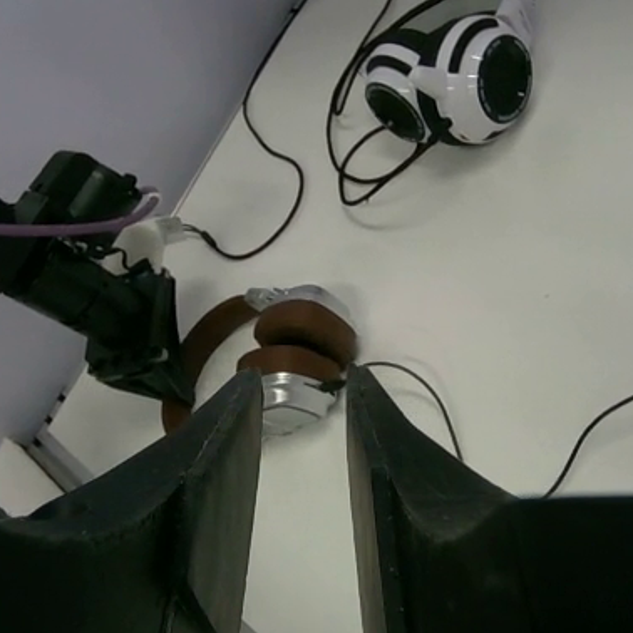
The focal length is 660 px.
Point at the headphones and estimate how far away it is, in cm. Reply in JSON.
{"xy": [451, 82], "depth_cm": 49.4}
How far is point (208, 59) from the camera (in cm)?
87.7
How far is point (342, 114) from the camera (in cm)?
70.2
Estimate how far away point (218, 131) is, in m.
0.851
